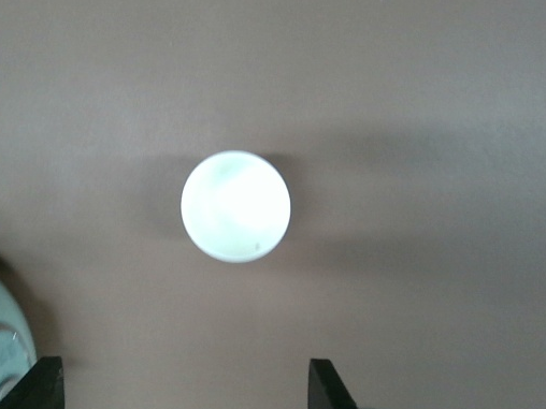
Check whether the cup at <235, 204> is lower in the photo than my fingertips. no
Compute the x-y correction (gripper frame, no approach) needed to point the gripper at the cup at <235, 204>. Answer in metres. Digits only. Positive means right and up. 0.030, 0.062
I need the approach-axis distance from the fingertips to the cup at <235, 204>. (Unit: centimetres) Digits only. 18.4
